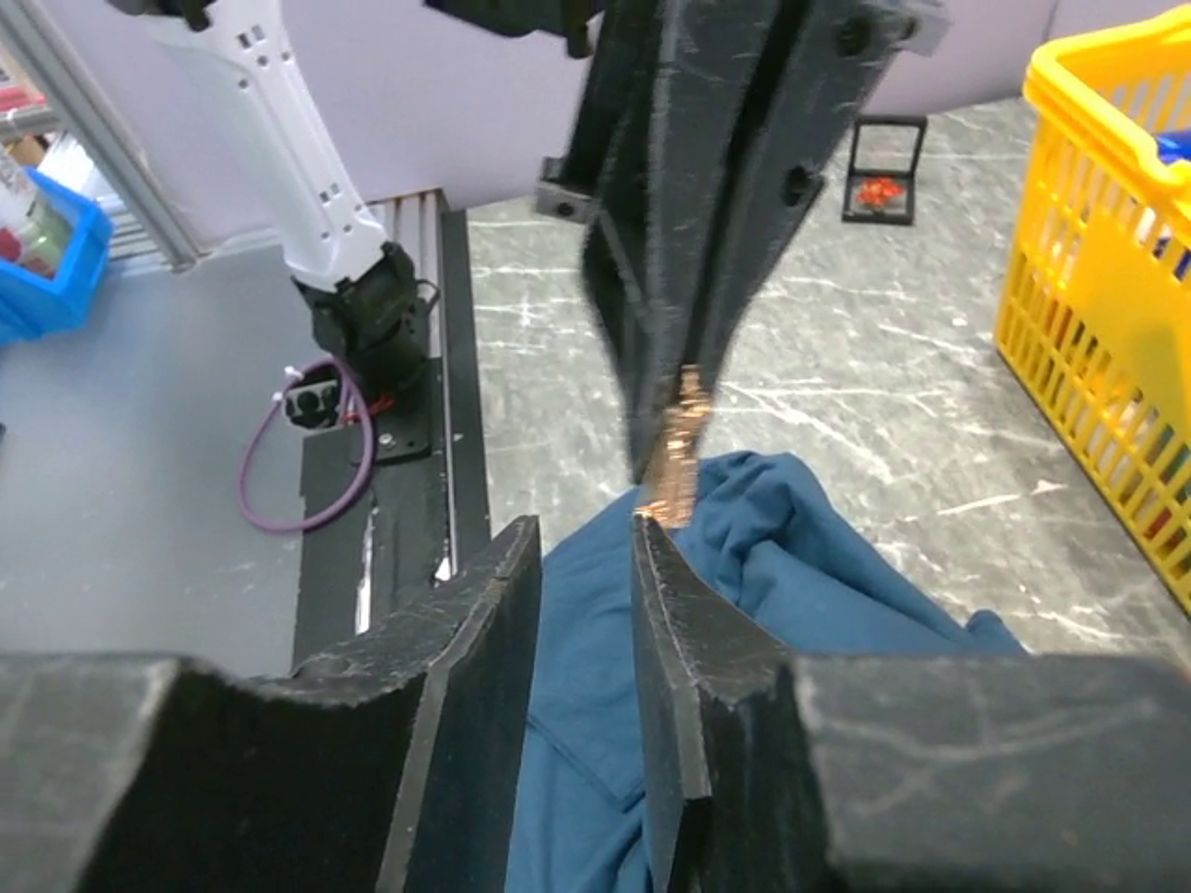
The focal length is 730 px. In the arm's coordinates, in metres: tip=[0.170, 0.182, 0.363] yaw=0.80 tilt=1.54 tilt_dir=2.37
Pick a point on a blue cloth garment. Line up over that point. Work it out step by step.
Blue cloth garment: at (767, 538)
Where the gripper would land: (674, 844)
Offset right in the picture: about 0.073 m
Offset up in the picture: about 0.176 m
Picture right, in the arm's axes = (cos(yaw), sin(yaw)) = (cos(0.80), sin(0.80)) = (0.697, 0.717)
Picture up, in the arm's axes = (-sin(yaw), cos(yaw)) = (-0.717, 0.697)
Move = offset right * picture right + offset up * picture up = 0.073 * (0.697, 0.717) + 0.176 * (-0.717, 0.697) = (-0.075, 0.175) m
Goal = tip + move = (0.170, 0.182) + (-0.075, 0.175) = (0.095, 0.357) m
Distance to move = sqrt((-0.075)^2 + 0.175^2) = 0.190 m
Lined up before the move (within 0.02 m)? 0.190 >= 0.02, so no
